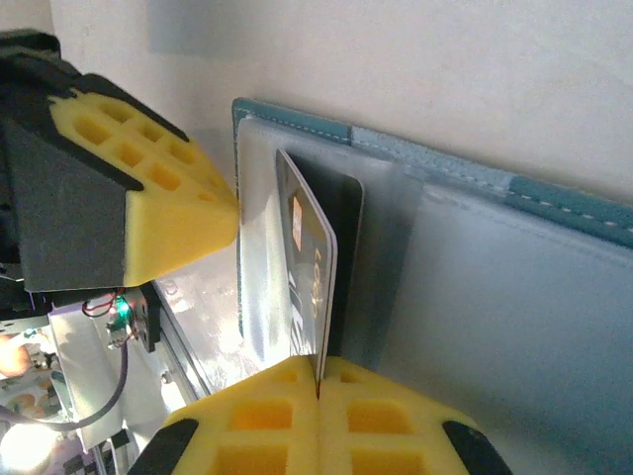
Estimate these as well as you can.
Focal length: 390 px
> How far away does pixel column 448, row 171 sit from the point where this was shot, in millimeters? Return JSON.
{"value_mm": 81}
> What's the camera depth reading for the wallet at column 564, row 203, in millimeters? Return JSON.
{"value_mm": 65}
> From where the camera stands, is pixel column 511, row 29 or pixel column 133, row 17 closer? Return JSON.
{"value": "pixel column 511, row 29"}
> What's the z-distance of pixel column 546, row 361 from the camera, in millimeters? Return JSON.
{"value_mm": 72}
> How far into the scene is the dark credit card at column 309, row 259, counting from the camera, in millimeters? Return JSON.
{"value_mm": 92}
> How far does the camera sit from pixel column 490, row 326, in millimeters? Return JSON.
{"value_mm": 79}
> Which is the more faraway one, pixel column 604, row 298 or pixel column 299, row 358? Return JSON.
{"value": "pixel column 299, row 358"}
